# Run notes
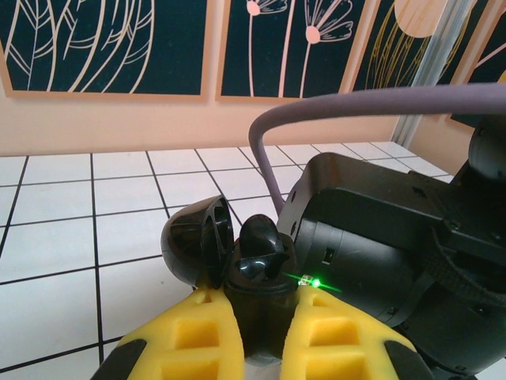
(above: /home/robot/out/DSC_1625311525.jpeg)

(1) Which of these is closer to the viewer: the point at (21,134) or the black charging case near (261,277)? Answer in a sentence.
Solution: Looking at the point at (21,134) and the black charging case near (261,277), what sits nearer the lens is the black charging case near (261,277).
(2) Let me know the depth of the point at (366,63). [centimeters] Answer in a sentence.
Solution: From where the picture was taken, the point at (366,63) is about 75.7 centimeters away.
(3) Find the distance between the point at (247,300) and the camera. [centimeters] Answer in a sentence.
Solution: Measured from the camera, the point at (247,300) is 8.0 centimeters away.
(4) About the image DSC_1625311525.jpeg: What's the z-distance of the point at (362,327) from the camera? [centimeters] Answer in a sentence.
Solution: From the look of it, the point at (362,327) is 6.8 centimeters from the camera.
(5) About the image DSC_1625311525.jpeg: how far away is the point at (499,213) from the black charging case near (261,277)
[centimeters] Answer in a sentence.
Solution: The straight-line distance between the black charging case near (261,277) and the point at (499,213) is 12.3 centimeters.
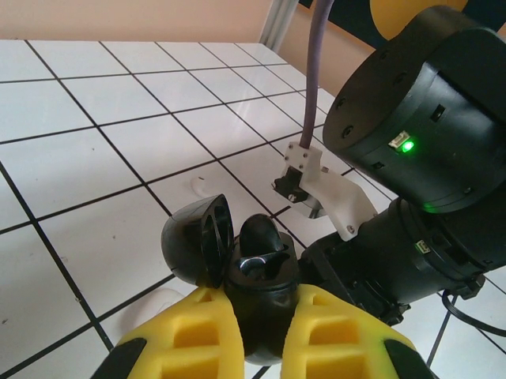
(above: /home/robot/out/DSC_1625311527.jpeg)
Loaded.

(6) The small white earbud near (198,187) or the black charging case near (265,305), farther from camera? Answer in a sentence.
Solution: Given the small white earbud near (198,187) and the black charging case near (265,305), the farther one from the lens is the small white earbud.
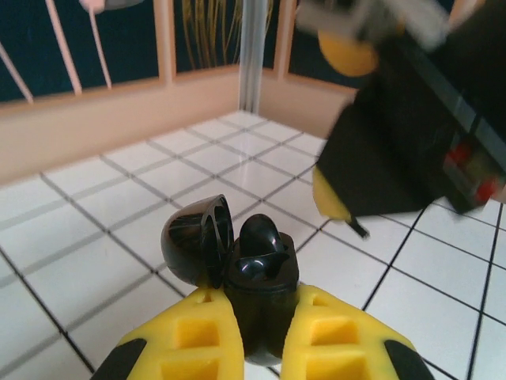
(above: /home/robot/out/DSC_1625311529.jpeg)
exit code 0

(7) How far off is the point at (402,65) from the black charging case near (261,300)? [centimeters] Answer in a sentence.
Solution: Taking depth into account, the black charging case near (261,300) and the point at (402,65) are 8.8 centimeters apart.
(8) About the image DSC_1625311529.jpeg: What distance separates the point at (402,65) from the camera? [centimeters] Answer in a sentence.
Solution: The camera sees the point at (402,65) at a depth of 10.3 centimeters.
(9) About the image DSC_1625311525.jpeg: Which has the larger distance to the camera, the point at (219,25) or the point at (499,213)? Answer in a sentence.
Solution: Of the point at (219,25) and the point at (499,213), the camera is farther from the point at (219,25).
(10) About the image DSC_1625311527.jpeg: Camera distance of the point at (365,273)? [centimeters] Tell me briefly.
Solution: The point at (365,273) sits 19.1 centimeters from the camera.
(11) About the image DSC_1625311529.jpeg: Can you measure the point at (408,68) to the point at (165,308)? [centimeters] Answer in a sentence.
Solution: The straight-line distance between the point at (408,68) and the point at (165,308) is 29.6 centimeters.
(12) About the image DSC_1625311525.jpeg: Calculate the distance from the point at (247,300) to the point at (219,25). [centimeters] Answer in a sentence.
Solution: As the crow flies, the point at (247,300) to the point at (219,25) is 59.4 centimeters.
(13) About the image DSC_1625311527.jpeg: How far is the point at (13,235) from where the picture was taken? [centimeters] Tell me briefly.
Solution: The point at (13,235) is at a depth of 23.6 centimeters.
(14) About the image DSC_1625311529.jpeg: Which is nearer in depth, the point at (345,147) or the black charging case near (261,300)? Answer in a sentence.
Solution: Measured from the camera, the closer of the point at (345,147) and the black charging case near (261,300) is the black charging case near (261,300).
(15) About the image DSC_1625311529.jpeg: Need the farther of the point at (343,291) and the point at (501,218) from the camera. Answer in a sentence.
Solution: Seen from the camera, of the point at (343,291) and the point at (501,218) the further one is the point at (501,218).
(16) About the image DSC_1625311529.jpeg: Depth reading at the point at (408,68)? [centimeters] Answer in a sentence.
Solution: The point at (408,68) has a depth from the camera of 10.2 centimeters.
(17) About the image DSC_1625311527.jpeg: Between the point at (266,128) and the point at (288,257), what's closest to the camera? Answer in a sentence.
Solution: Of the point at (266,128) and the point at (288,257), the shallower in depth is the point at (288,257).
